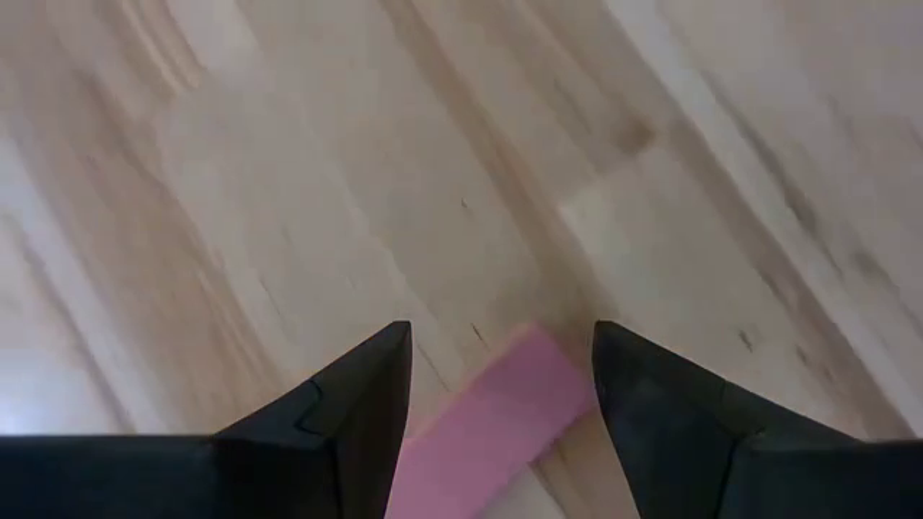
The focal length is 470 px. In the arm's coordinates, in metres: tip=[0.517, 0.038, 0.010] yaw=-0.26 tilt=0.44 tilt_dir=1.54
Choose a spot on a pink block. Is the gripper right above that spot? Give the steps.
Pink block: at (483, 424)
Where the gripper would land: (508, 339)
Error right in the image ≈ -0.006 m
Error up in the image ≈ -0.022 m
Image right, in the arm's axes = (cos(yaw), sin(yaw)) = (cos(-0.26), sin(-0.26)) = (0.966, -0.257)
Image up, in the arm's axes = (-sin(yaw), cos(yaw)) = (0.257, 0.966)
Move = error right · image right + error up · image up = -0.006 · (0.966, -0.257) + (-0.022) · (0.257, 0.966) = (-0.011, -0.020) m
New position = tip + move = (0.517, 0.038) + (-0.011, -0.020) = (0.506, 0.018) m
Distance to move = √((-0.011)² + (-0.020)²) = 0.023 m
Lined up (within 0.02 m)? 0.023 ≥ 0.02, so no
